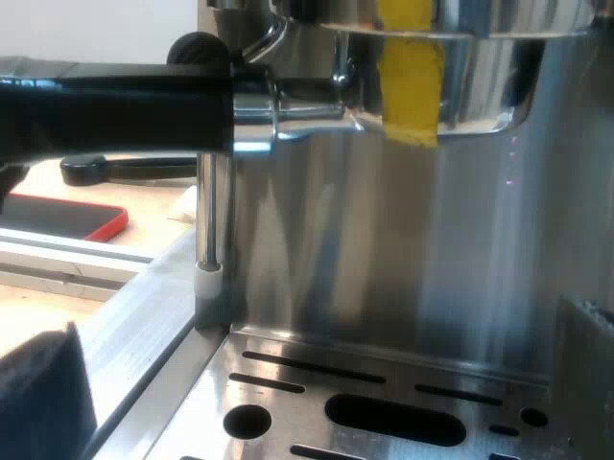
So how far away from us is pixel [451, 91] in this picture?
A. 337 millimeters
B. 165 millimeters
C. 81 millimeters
B. 165 millimeters

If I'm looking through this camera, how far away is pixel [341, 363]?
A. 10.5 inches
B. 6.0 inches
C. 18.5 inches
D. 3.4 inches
A. 10.5 inches

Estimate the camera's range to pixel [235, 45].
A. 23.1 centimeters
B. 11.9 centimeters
A. 23.1 centimeters

